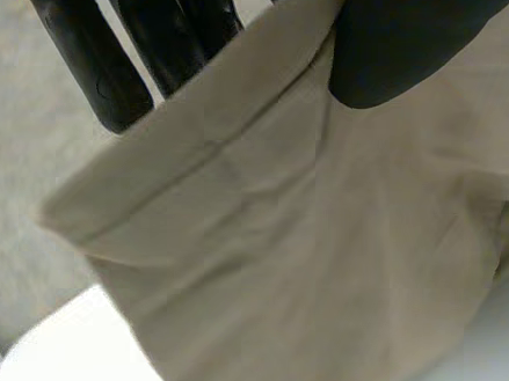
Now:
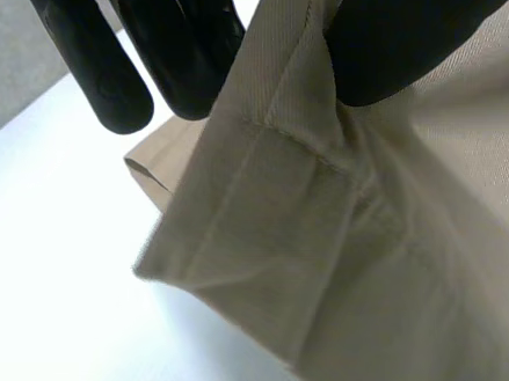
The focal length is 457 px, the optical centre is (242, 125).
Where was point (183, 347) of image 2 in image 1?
out of view
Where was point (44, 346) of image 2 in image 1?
out of view
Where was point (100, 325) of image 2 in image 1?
out of view
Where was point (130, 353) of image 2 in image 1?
out of view
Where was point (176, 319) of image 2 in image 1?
out of view
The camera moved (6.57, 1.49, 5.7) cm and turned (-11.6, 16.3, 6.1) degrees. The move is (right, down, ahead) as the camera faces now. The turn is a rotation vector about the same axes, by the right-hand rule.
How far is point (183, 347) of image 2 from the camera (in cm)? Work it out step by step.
Match in image 1: out of view, so can't triangulate
Estimated depth ≈ 28.1 cm
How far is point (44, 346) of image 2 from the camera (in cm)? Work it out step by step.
Match in image 1: out of view, so can't triangulate
Estimated depth ≈ 33.5 cm
